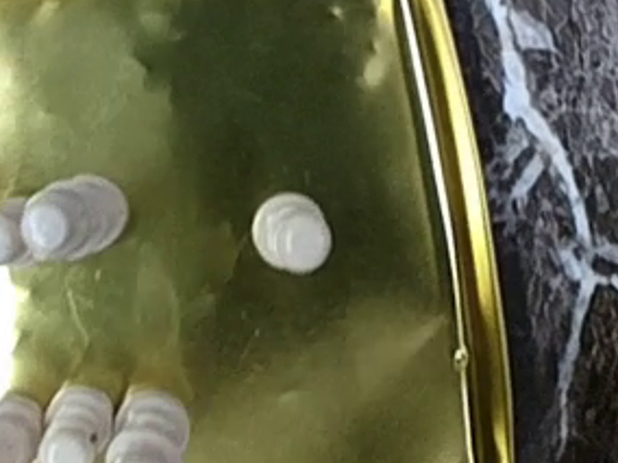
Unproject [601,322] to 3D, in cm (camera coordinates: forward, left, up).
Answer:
(17.6, -7.3, -2.3)

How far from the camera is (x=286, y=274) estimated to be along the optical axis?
6.51 inches

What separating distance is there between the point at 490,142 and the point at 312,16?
0.051 meters

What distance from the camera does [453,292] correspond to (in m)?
0.169

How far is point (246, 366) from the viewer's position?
16.7cm

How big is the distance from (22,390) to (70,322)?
21mm

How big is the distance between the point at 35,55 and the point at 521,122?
0.114 m

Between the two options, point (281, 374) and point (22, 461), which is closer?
point (22, 461)

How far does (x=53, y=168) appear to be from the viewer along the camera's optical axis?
0.522ft

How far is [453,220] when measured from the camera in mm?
167

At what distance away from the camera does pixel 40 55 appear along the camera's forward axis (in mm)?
157

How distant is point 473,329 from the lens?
169 millimetres

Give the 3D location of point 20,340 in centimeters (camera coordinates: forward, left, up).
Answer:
(16.1, 6.6, -2.6)

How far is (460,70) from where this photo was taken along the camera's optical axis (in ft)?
0.510

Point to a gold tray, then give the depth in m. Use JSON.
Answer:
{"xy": [233, 55], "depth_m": 0.161}

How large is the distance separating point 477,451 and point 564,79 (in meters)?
0.091

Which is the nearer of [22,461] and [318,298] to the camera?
[22,461]
